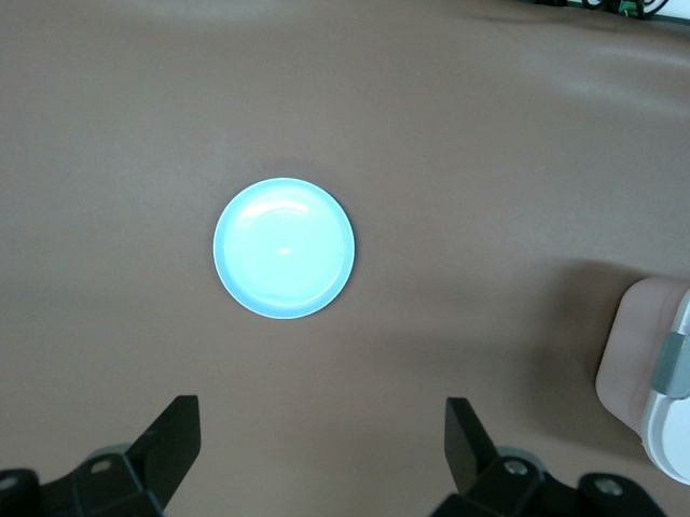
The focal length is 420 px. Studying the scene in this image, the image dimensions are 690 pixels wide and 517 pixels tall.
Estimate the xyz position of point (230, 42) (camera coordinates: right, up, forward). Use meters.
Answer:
(-0.156, 0.291, 0.547)

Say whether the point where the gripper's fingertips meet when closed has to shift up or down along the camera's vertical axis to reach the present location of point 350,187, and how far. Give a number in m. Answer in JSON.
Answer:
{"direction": "up", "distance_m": 0.163}

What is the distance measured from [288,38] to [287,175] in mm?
179

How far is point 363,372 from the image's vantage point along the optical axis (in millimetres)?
579

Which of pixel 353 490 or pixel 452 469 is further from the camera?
pixel 353 490

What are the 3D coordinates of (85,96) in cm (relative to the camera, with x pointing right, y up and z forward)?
(-34.9, 22.2, 55.1)

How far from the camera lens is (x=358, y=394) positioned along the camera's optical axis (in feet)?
1.905

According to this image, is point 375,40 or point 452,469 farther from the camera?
point 375,40

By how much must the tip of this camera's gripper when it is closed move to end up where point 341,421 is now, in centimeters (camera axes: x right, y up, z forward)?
(0.0, -16.0, 41.8)

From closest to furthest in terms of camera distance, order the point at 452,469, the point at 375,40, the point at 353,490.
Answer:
the point at 452,469
the point at 375,40
the point at 353,490

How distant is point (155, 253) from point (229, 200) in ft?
0.405

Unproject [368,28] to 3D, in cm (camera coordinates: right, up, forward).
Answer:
(2.6, 31.0, 54.8)

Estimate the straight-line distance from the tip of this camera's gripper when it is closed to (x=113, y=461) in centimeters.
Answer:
7.7

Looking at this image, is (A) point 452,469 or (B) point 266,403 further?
(B) point 266,403

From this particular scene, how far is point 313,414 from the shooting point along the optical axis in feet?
1.908

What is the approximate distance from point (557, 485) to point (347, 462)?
532 millimetres

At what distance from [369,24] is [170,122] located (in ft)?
0.962

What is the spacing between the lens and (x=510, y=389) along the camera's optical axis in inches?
22.90

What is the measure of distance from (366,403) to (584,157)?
1.475 ft

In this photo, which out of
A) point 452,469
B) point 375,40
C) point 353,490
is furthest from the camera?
point 353,490

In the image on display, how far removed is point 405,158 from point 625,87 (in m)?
0.310

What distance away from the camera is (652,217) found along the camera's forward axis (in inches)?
22.33

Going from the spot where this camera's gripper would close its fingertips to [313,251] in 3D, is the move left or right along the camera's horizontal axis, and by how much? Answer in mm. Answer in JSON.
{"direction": "left", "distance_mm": 37}

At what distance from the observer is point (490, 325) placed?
1.889 ft

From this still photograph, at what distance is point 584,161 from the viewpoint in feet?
1.842

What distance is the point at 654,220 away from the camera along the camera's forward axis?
22.34 inches

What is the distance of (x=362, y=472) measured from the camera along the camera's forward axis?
0.588m
